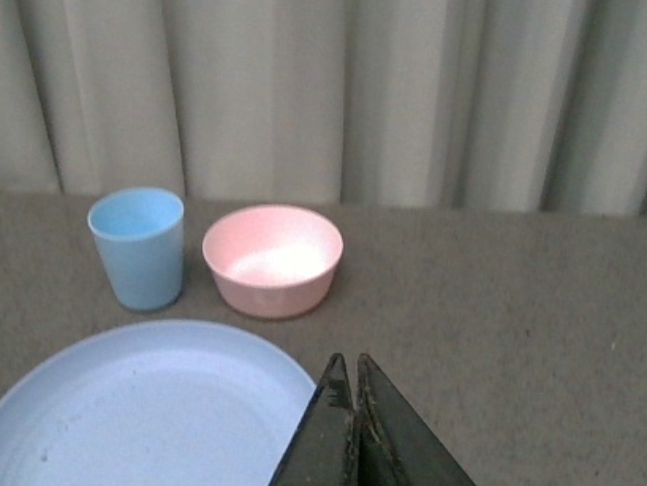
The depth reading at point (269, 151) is 65.3 cm.
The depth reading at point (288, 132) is 63.6 cm.
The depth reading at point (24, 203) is 67.4 cm.
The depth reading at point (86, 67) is 59.4 cm.
